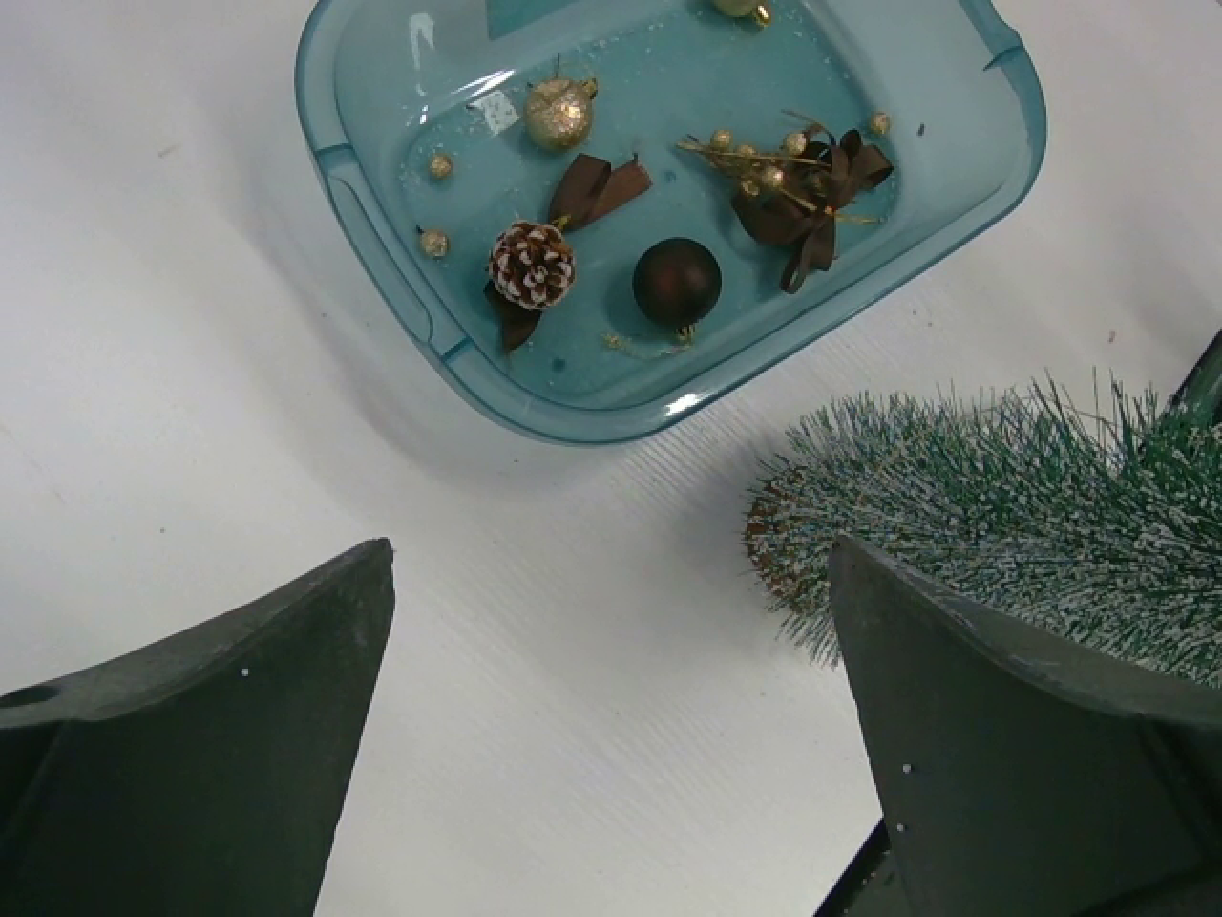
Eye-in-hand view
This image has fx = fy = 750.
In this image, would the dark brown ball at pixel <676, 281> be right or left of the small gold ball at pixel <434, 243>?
right
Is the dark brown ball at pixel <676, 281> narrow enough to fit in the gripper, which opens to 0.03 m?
no
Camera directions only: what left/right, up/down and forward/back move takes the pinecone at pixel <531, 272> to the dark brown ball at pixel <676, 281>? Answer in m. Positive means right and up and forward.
0.074, -0.002, 0.012
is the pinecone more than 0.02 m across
yes
